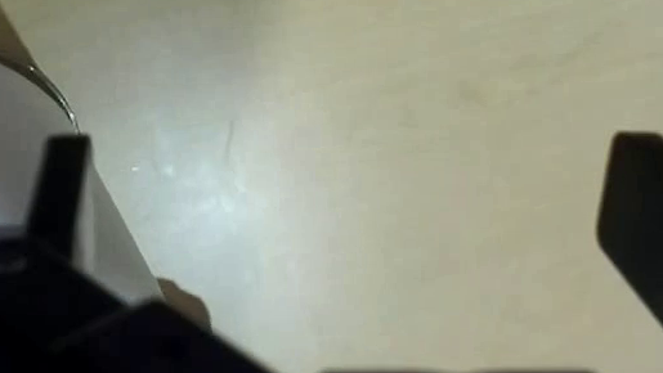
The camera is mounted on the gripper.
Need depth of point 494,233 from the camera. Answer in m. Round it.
around 0.74 m
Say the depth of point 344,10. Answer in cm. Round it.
around 61 cm
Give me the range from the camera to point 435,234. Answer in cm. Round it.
around 72 cm
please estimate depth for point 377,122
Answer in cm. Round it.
around 66 cm
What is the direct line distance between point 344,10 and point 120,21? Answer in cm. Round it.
around 15 cm
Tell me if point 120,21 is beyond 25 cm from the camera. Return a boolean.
true
